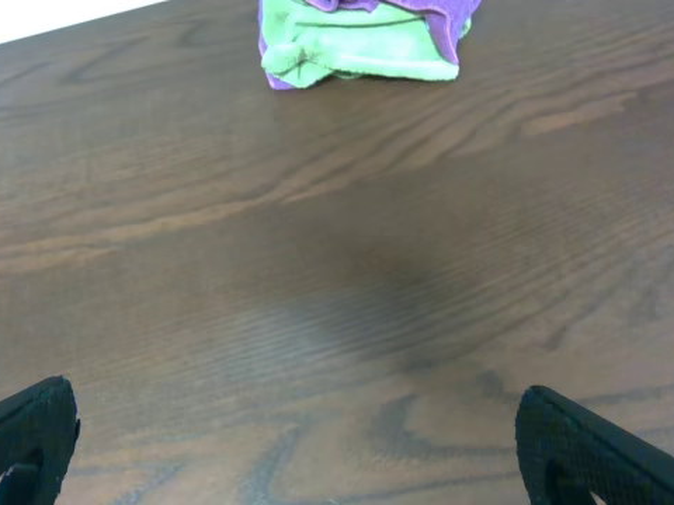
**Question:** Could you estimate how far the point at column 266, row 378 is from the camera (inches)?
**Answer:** 13 inches.

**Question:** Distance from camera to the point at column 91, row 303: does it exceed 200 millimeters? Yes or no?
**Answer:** Yes.

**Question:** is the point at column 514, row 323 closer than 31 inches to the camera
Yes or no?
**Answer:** Yes.

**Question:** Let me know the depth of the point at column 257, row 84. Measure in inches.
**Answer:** 18 inches.

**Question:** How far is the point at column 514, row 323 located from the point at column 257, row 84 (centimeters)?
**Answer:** 33 centimeters.

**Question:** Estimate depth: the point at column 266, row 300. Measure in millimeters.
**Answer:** 347 millimeters.

